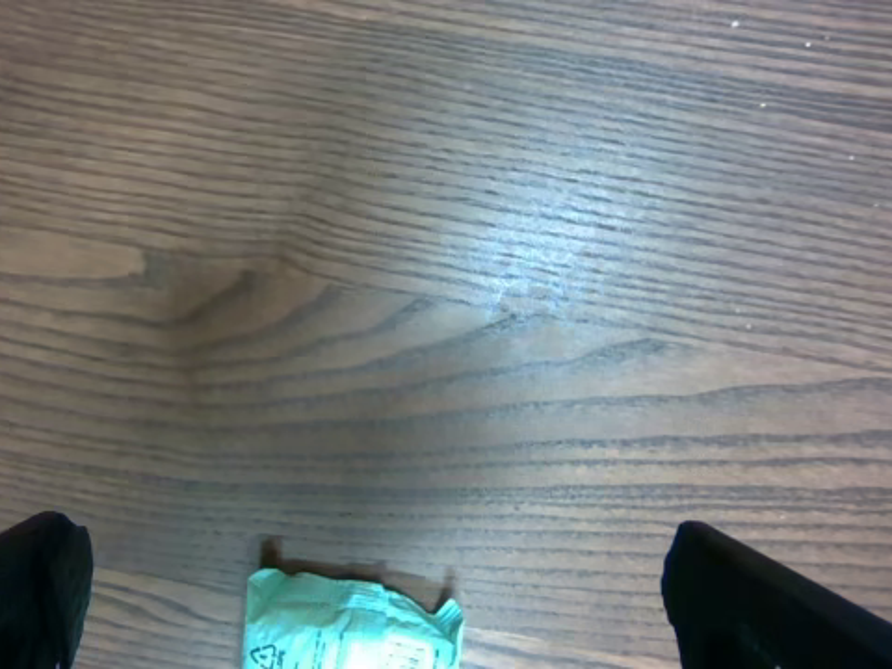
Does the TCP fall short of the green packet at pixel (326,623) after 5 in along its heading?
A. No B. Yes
A
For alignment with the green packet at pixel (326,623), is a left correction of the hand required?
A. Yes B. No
A
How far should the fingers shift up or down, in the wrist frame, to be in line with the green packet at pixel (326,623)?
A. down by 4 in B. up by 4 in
A
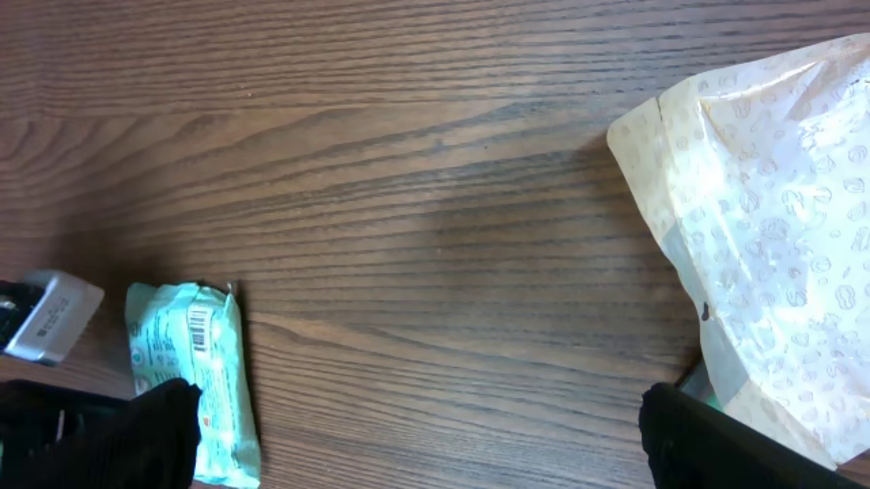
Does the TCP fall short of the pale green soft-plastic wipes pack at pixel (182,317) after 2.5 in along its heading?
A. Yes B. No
A
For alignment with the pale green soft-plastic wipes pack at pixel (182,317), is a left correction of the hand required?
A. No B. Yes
B
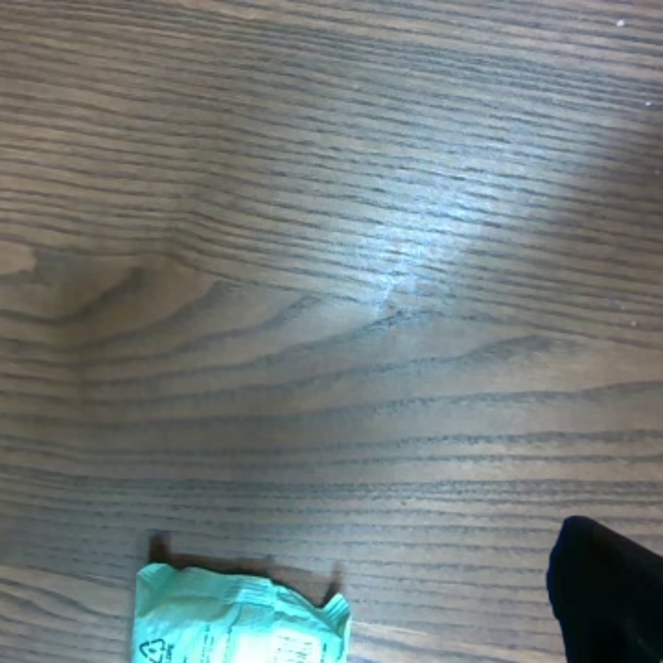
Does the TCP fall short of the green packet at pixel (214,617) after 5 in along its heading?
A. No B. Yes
A
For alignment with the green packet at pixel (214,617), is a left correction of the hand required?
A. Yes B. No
A
